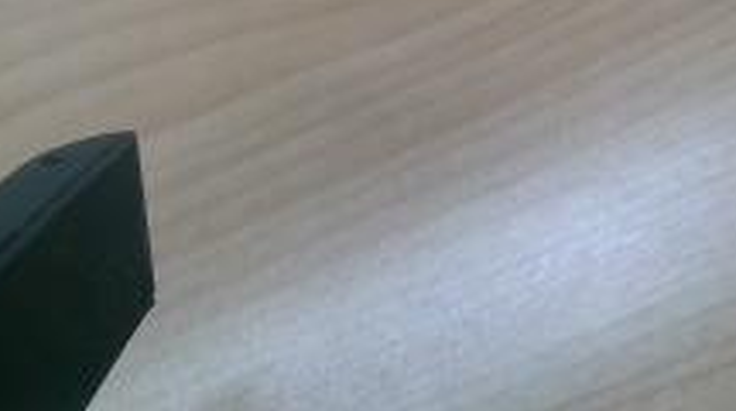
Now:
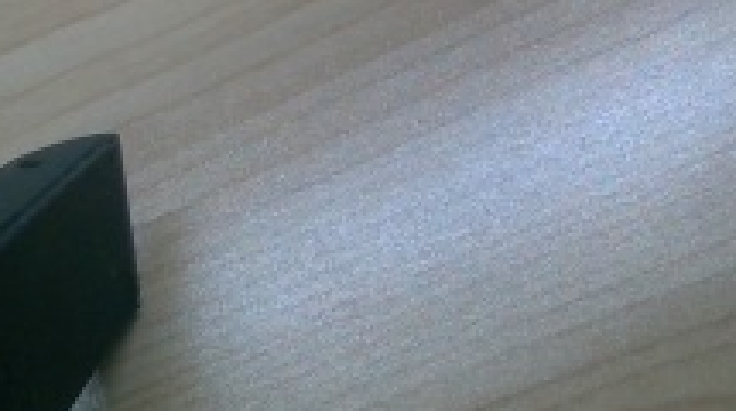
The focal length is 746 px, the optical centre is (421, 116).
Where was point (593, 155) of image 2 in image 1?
[474, 274]
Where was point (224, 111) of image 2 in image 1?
[181, 241]
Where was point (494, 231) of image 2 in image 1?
[394, 335]
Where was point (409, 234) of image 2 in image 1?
[326, 339]
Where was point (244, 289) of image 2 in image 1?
[192, 385]
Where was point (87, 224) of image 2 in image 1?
on the gripper
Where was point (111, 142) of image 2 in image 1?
on the gripper
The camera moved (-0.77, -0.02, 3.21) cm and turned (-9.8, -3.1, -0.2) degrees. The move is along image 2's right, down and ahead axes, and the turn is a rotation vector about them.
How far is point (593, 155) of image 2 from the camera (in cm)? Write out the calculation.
Same point in image 1: (474, 274)
Lens distortion: small
Without the rotation = (474, 274) rotated by (9.8, 3.1, 0.2) degrees = (513, 145)
Disparity in x = 513 - 593 = -80 px
Pixels from centre = 513 - 421 = 92 px
Depth = (focal length * move right - pixels from centre * move ahead) / disparity = (746 * (-0.77) - 92 * 3.21) / (-80) = (-574.42 - 295.32) / (-80) = -869.74 / (-80) = 10.9 cm
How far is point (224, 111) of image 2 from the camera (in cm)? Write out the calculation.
Same point in image 1: (181, 241)
Lens distortion: small
Without the rotation = (181, 241) rotated by (9.8, 3.1, 0.2) degrees = (228, 111)
Disparity in x = 228 - 224 = 4 px, too small to triangulate
Estimated depth ~ 11.1 cm
